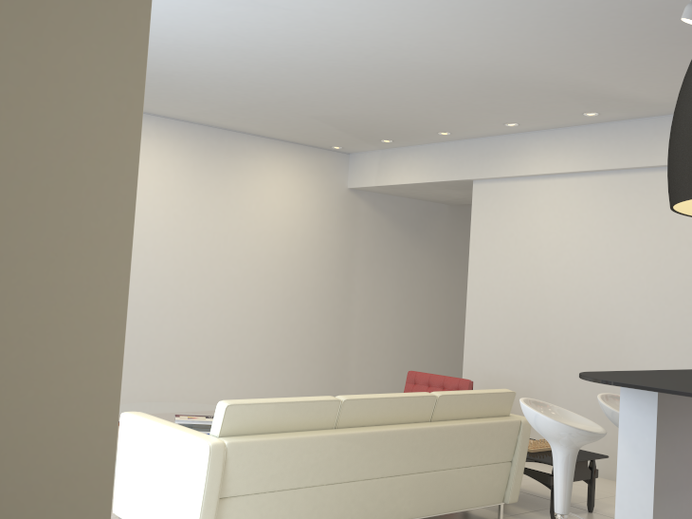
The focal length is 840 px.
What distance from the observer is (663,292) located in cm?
731

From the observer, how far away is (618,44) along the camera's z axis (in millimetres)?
5376

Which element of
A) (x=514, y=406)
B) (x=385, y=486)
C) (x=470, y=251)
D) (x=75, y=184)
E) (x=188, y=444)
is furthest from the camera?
(x=470, y=251)

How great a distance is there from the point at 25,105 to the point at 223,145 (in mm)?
7289

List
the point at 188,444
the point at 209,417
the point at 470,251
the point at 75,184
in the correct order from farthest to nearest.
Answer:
the point at 470,251, the point at 209,417, the point at 188,444, the point at 75,184

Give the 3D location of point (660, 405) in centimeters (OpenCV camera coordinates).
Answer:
(146, 68, 400)

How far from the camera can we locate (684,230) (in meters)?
7.20

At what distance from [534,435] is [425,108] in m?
3.30

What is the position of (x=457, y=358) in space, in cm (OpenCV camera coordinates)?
(154, 136, 1176)

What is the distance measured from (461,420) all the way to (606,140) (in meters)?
3.52

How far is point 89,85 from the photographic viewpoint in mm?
2063

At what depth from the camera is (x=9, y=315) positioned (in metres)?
1.95

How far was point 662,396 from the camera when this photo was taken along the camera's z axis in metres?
4.01

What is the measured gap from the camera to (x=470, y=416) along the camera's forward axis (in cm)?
552

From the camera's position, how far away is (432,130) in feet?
28.2

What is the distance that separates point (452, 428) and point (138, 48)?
3.70 metres

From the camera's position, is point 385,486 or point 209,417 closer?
point 385,486

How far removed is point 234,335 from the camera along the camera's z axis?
30.5 feet

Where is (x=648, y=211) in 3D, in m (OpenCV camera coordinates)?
(2.65, -0.43, 7.46)

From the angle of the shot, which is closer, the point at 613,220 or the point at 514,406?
the point at 613,220

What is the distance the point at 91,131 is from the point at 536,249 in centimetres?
673

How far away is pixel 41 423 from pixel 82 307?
11.5 inches

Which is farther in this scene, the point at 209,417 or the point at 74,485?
the point at 209,417
